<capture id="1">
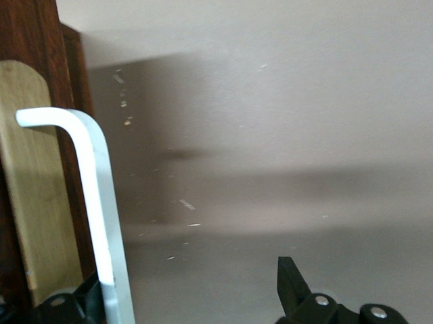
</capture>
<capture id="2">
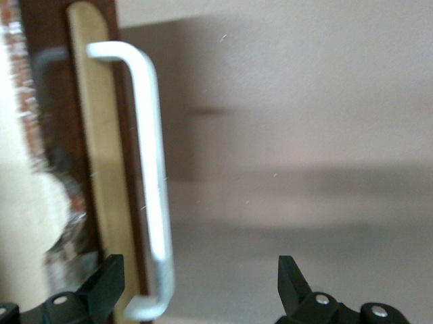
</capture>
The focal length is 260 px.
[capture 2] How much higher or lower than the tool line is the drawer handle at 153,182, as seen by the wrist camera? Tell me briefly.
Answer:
About 2.1 inches up.
